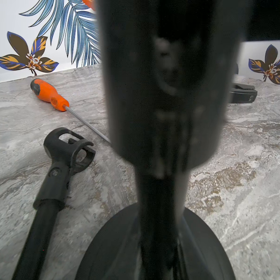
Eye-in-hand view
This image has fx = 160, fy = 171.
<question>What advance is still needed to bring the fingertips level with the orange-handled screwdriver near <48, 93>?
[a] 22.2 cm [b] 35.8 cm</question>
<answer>a</answer>
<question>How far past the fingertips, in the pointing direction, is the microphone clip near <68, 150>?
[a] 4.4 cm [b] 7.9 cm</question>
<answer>b</answer>
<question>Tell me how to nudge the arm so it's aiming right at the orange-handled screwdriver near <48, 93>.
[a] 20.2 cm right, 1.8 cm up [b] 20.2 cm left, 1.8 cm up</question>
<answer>b</answer>
